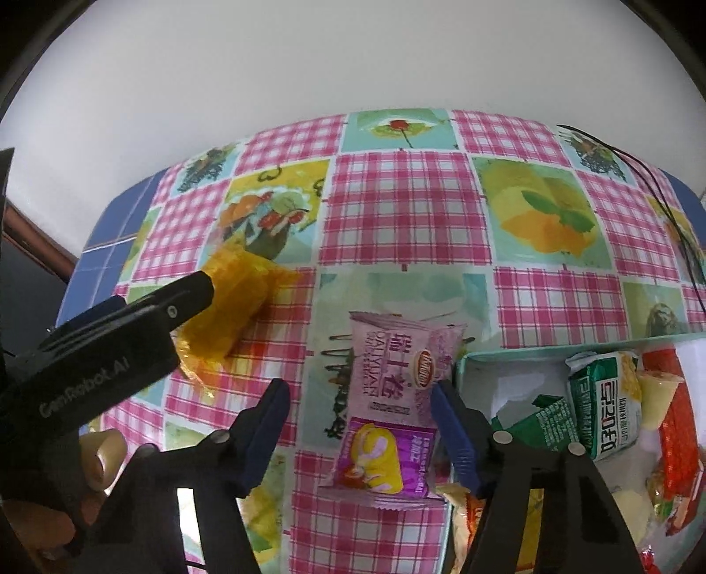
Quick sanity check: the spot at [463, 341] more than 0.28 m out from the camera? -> no
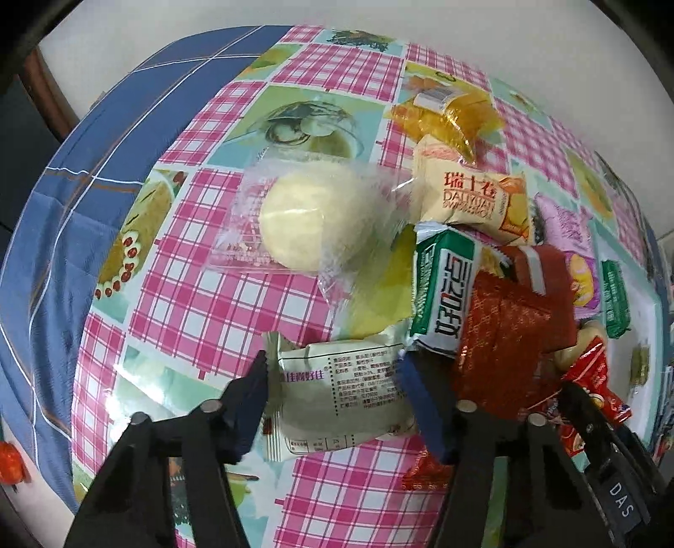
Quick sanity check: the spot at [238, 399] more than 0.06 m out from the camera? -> yes
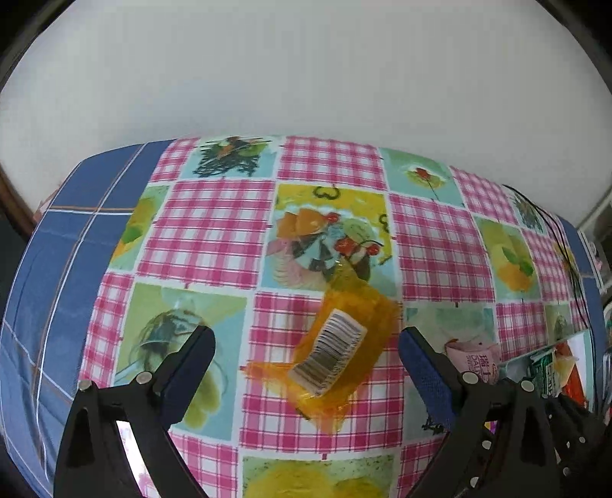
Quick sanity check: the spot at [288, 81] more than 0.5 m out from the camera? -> no
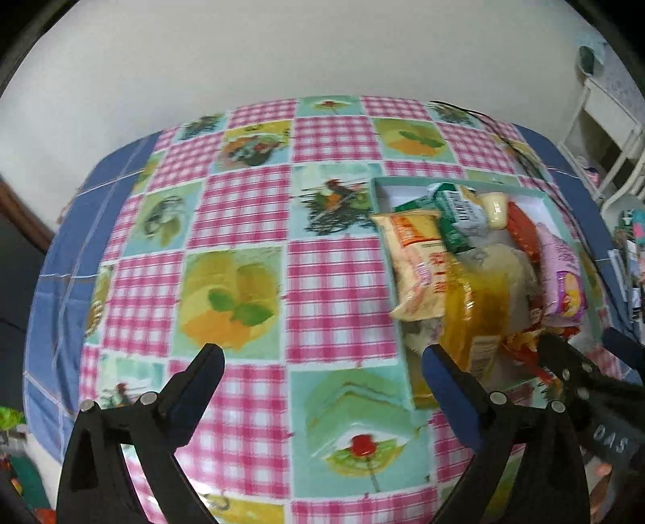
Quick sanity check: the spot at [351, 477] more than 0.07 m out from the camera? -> yes
